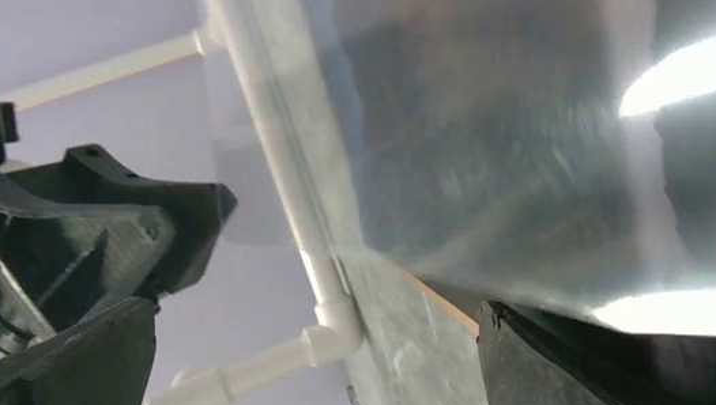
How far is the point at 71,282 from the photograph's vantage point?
257 millimetres

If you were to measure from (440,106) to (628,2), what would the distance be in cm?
8.2

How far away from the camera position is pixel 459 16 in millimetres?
138

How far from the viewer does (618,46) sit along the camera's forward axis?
0.091 m

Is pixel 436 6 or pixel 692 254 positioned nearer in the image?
pixel 692 254

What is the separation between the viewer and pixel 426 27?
15.8cm

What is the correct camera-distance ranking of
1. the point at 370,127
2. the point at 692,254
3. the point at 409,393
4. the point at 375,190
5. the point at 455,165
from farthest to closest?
the point at 409,393 → the point at 375,190 → the point at 370,127 → the point at 455,165 → the point at 692,254

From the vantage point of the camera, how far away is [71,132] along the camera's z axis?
28.23 inches

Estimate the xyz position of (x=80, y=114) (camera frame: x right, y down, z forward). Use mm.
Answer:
(-340, -107, 717)

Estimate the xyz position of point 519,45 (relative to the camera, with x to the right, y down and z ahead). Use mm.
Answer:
(31, -30, 117)

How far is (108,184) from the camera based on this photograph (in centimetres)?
30.4

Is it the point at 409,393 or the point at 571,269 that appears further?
the point at 409,393

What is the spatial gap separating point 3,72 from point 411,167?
26.11 inches

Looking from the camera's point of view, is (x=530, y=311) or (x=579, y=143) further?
(x=530, y=311)

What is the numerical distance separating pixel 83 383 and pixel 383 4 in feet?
0.451

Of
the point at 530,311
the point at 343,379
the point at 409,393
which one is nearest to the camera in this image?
the point at 530,311

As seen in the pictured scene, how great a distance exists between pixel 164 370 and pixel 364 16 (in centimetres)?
70.9

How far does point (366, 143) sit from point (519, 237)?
0.426 feet

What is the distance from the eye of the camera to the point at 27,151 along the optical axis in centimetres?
70.7

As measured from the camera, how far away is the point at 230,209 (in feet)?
0.912

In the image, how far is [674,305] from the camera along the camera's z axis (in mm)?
95

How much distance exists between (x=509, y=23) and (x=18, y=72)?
0.726 m

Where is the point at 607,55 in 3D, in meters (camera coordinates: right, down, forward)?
(0.038, -0.023, 0.093)
